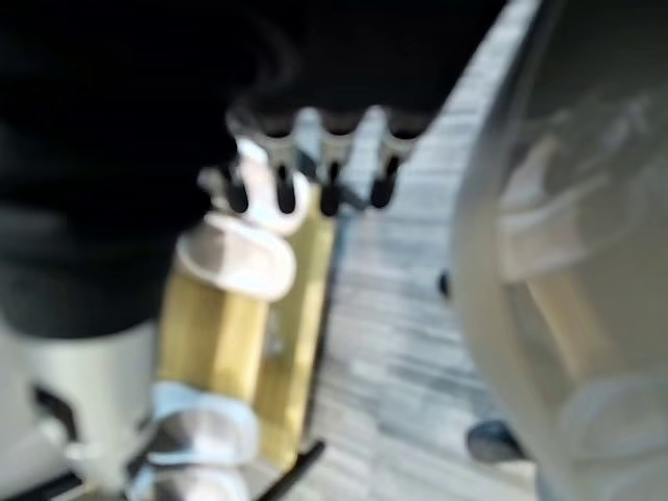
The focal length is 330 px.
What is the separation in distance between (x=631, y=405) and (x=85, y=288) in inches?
8.93

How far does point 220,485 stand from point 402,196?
605 mm

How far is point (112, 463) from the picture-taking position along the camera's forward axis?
11.3 centimetres

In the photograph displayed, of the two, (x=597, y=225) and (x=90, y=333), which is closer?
(x=90, y=333)

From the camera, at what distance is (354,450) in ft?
2.402

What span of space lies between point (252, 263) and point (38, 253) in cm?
40.8

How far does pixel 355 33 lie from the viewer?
60 mm

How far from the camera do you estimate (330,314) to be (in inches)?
30.32

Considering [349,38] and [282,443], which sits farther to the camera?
[282,443]

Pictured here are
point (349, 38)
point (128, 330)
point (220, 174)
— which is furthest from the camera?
point (220, 174)

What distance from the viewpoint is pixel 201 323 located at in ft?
1.822

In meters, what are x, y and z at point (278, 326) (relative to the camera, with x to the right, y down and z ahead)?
(-0.085, 0.128, 0.705)

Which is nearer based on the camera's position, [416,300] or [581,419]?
[581,419]

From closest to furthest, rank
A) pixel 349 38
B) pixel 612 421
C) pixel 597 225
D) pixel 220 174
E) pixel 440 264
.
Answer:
pixel 349 38
pixel 220 174
pixel 612 421
pixel 597 225
pixel 440 264

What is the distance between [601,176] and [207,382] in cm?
55.0

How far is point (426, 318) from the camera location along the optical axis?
667mm

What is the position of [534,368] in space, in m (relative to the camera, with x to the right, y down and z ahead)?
(0.109, 0.051, 0.166)

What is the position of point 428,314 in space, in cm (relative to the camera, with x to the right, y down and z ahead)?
(22.4, 9.7, 66.6)

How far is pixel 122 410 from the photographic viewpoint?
0.330ft

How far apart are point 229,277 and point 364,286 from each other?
0.343 m

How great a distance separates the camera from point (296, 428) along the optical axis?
2.221 feet

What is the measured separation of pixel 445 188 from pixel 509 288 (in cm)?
53.9

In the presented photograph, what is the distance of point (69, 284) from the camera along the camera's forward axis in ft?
0.228
